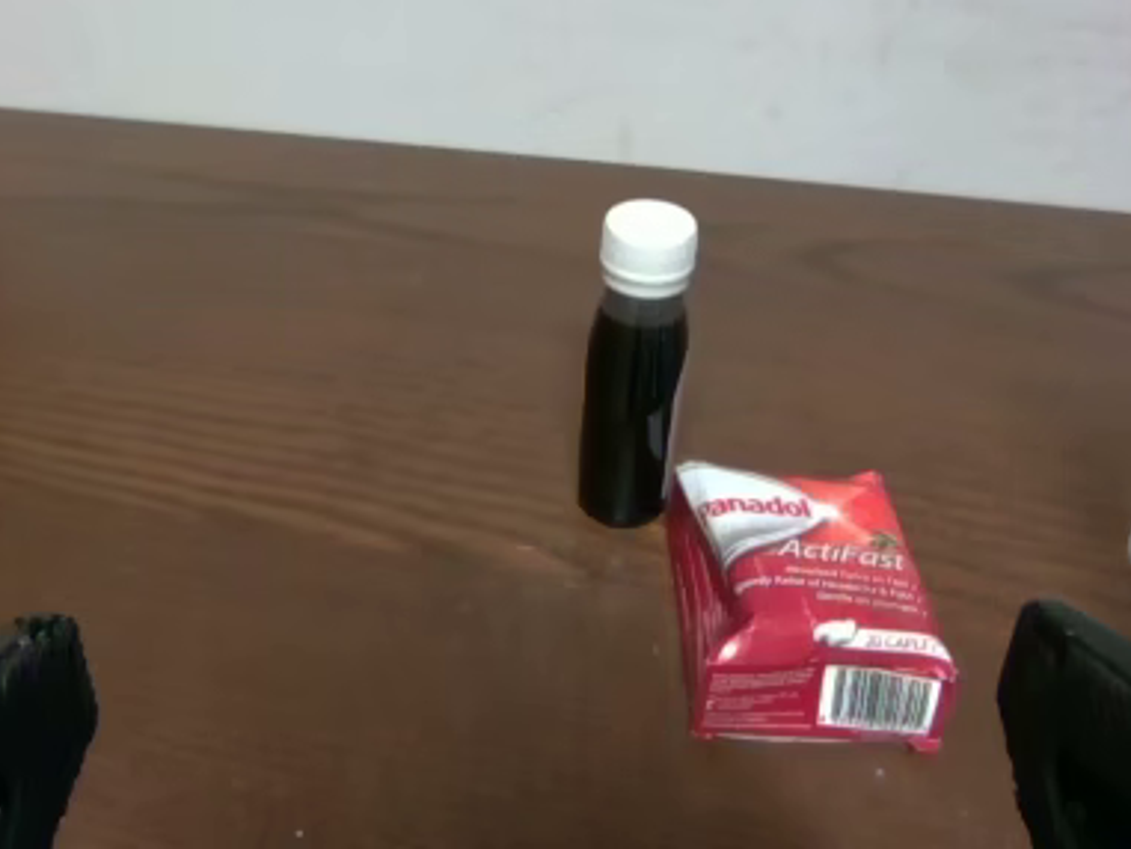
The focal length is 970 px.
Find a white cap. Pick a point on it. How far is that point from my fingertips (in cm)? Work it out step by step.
Where the fingertips would meet: at (514, 659), depth: about 9.5 cm
White cap: at (645, 224), depth: about 30.2 cm
Ahead = object depth - fingertip depth = 30.2 - 9.5 = 20.7 cm
Right of the fingertips: about 3.9 cm
Down from the fingertips: about -6.3 cm
Total distance = sqrt(ahead^2 + right^2 + down^2) = sqrt(20.7^2 + 3.9^2 + (-6.3)^2) = 22.0 cm
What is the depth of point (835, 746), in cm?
27.2
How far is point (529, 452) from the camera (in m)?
0.38
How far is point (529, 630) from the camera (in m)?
0.31
